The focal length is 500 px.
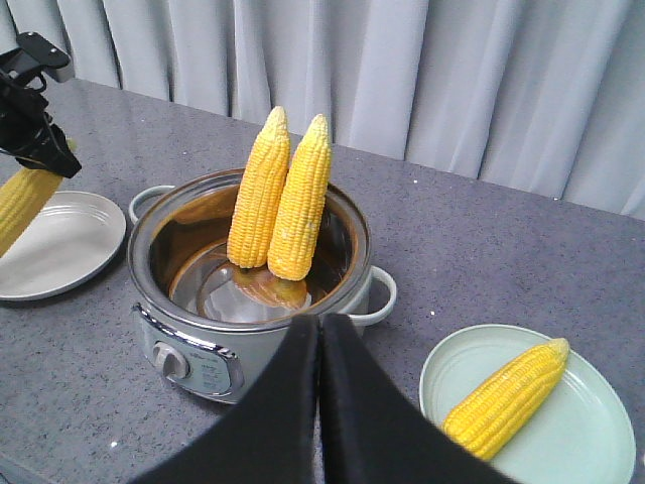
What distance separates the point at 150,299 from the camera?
42.9 centimetres

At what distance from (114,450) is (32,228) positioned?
1.147 feet

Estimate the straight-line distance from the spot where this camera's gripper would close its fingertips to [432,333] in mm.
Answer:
483

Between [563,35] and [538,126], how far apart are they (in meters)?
0.130

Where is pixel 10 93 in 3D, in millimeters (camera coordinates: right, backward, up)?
(-296, -477, 127)

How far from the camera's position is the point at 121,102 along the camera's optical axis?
969 millimetres

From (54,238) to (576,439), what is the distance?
649mm

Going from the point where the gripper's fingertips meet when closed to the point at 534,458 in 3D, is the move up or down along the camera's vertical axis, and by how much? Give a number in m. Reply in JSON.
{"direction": "down", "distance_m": 0.184}

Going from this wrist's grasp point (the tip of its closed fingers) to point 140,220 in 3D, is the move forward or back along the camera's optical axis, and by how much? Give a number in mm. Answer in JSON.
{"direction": "forward", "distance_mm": 373}

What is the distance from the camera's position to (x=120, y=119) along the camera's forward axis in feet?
3.020

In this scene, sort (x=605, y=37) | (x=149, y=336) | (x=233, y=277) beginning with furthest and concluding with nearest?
(x=605, y=37) → (x=233, y=277) → (x=149, y=336)

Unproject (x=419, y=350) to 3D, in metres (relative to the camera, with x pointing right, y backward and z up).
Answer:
(0.108, -0.559, -0.138)

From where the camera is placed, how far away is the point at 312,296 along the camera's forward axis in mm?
543

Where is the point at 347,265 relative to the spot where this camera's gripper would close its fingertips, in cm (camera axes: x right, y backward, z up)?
(2.5, -39.6, -1.1)

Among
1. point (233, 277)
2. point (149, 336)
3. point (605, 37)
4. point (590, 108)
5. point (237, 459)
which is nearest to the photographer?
point (237, 459)

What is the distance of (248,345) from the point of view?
41.7 centimetres

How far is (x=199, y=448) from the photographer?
2.56 inches

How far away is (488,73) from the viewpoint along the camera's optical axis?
0.699 metres

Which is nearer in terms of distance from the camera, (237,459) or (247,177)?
(237,459)

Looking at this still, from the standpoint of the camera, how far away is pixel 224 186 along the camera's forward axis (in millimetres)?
566

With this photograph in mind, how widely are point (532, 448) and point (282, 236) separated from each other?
1.032 feet

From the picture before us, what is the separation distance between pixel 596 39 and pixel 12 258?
2.557 feet

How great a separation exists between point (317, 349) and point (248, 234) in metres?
0.446

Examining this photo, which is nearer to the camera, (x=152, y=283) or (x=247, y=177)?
(x=152, y=283)

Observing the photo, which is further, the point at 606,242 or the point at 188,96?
the point at 188,96

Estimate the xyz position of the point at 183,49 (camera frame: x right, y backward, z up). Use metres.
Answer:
(-0.244, -0.882, 0.311)

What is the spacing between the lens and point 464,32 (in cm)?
70.5
